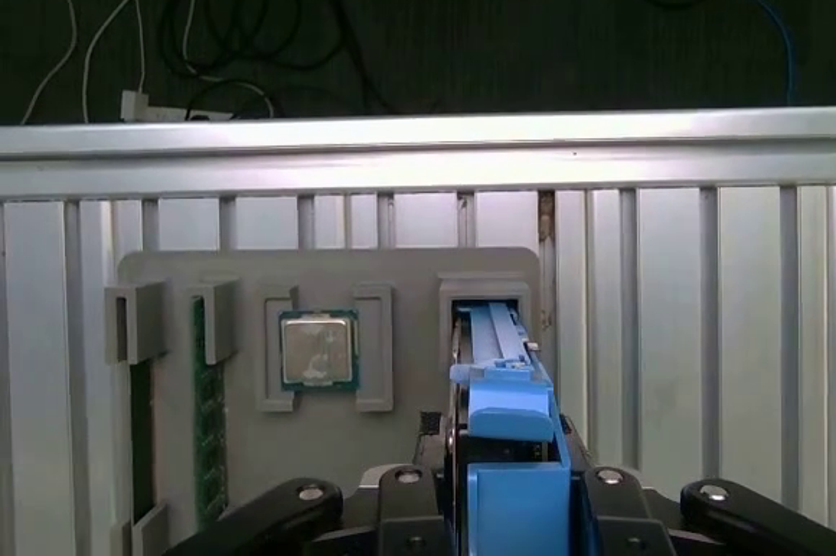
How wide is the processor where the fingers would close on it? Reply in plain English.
I'd put it at 37 mm.
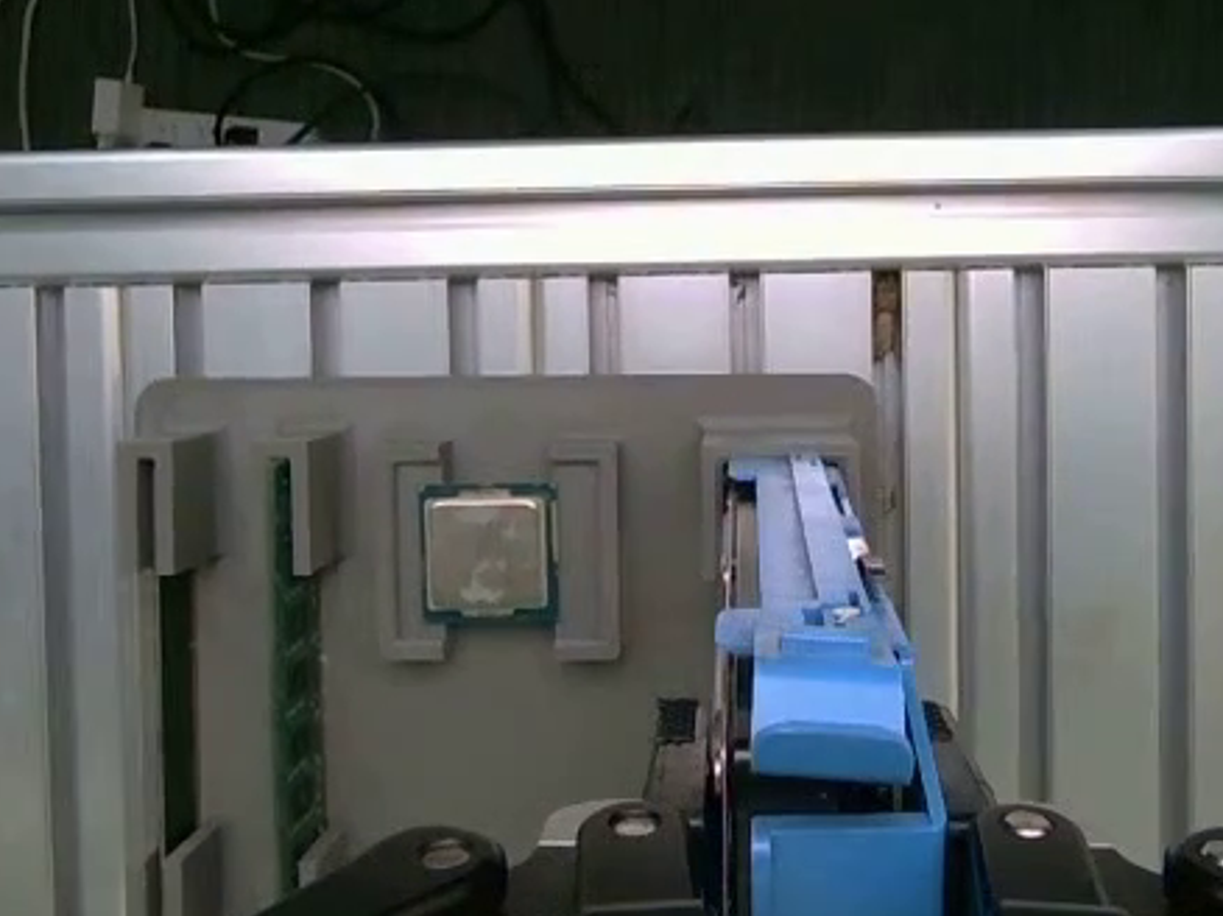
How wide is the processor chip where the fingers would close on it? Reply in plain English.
I'd put it at 35 mm.
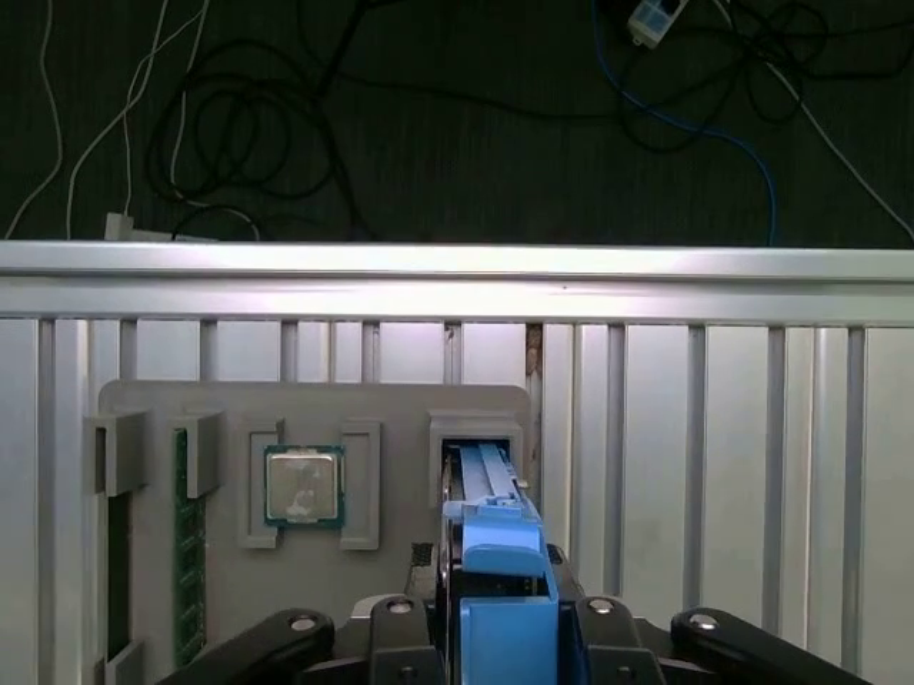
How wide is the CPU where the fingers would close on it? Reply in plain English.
I'd put it at 37 mm.
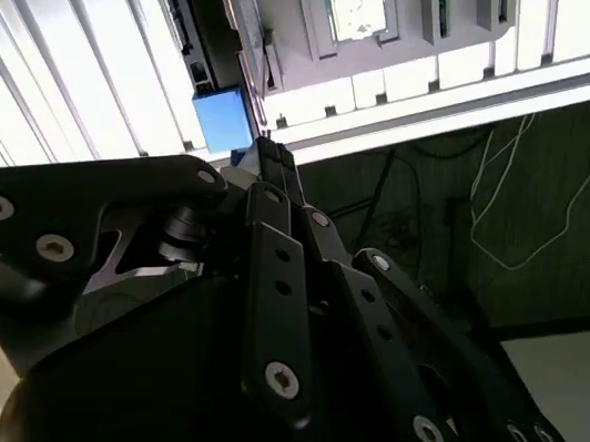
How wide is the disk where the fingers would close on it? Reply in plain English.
I'd put it at 20 mm.
